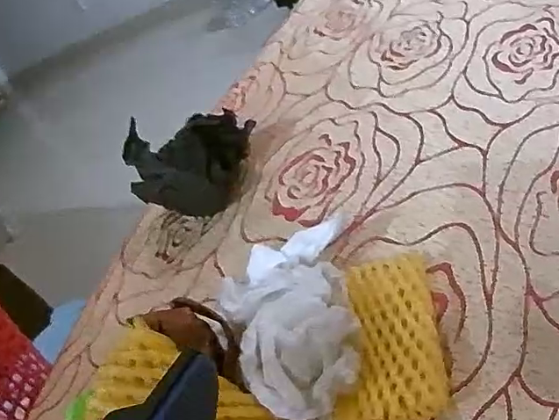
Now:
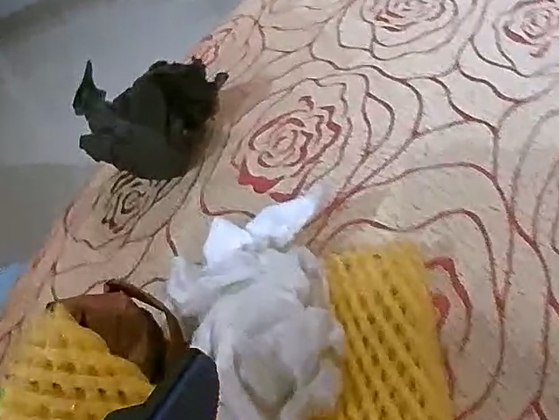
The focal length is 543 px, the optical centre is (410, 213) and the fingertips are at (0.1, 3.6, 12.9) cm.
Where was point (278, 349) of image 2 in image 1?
[309, 340]
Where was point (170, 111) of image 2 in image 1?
[209, 156]
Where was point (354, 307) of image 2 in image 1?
[369, 307]
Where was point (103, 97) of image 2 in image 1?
[147, 148]
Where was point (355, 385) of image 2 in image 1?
[372, 366]
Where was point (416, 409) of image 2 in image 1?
[418, 382]
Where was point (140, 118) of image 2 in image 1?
[185, 165]
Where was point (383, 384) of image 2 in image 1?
[393, 364]
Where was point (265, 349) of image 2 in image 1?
[299, 340]
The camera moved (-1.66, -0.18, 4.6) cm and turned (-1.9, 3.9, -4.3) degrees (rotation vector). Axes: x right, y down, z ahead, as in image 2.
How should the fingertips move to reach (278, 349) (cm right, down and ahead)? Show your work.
In image 1: (309, 340)
Lens distortion: too large to triangulate
Depth ≈ 14.3 cm
Right of the camera ≈ -3.6 cm
Down from the camera ≈ 3.8 cm
From the fingertips = (right, down, depth) - fingertips = (-3.6, 3.8, 14.3) - (0.1, 3.6, 12.9) = (-3.7, 0.2, 1.4) cm
Would the fingertips close on that exact spot? maybe
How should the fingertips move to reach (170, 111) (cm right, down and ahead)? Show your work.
In image 1: (209, 156)
Lens distortion: too large to triangulate
Depth ≈ 27.0 cm
Right of the camera ≈ -13.0 cm
Down from the camera ≈ -5.5 cm
From the fingertips = (right, down, depth) - fingertips = (-13.0, -5.5, 27.0) - (0.1, 3.6, 12.9) = (-13.1, -9.1, 14.1) cm
Would the fingertips close on that exact spot? no
